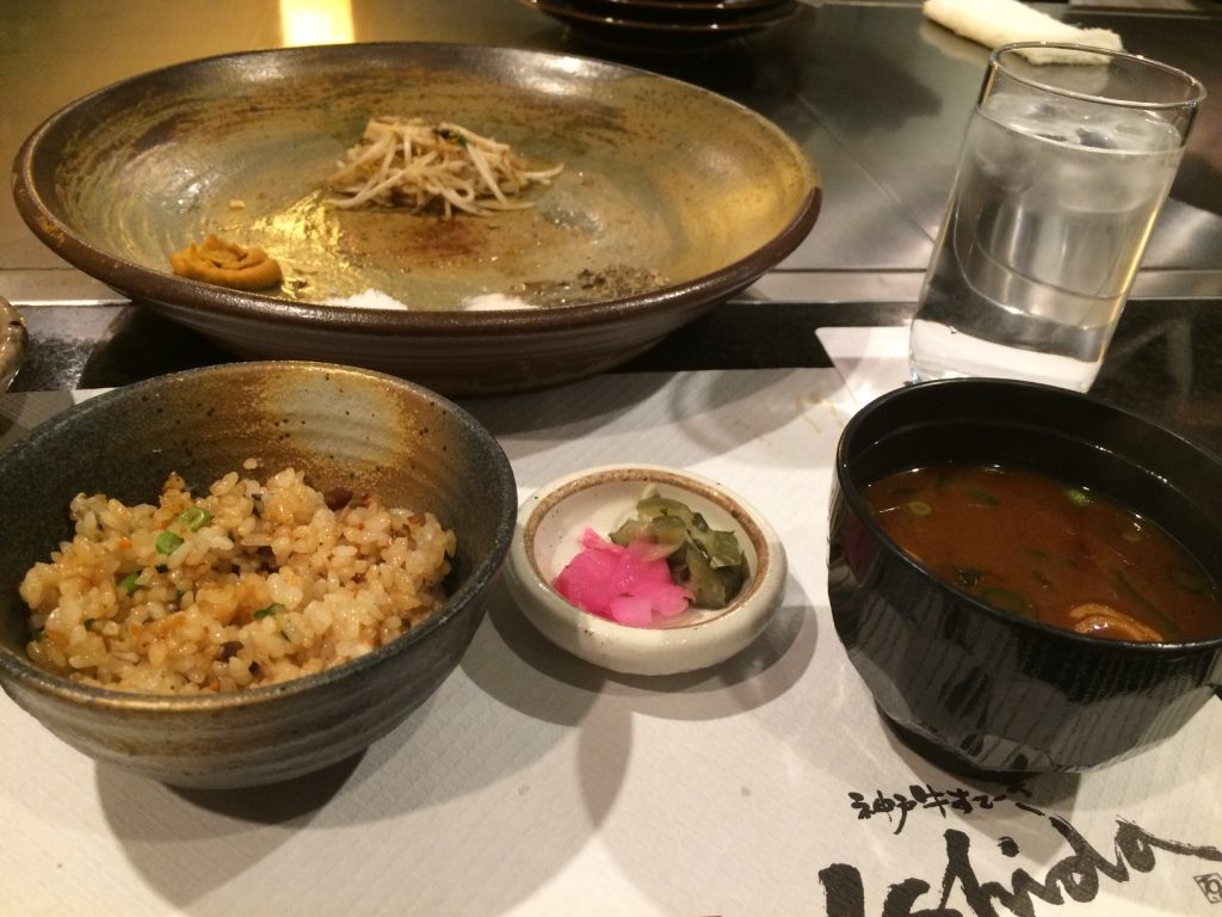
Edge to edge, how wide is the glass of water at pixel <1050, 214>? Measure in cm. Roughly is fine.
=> Probably around 6 cm.
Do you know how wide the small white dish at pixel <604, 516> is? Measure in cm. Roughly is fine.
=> I'd estimate 7 cm.
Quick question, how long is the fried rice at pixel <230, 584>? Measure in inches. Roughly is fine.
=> That's around 4 in.
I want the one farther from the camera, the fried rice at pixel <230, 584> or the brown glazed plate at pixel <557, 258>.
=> The brown glazed plate is the more distant one.
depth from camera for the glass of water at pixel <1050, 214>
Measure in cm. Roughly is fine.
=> Roughly 45 cm.
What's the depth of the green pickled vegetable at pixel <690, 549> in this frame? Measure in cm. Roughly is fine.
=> Close to 37 cm.
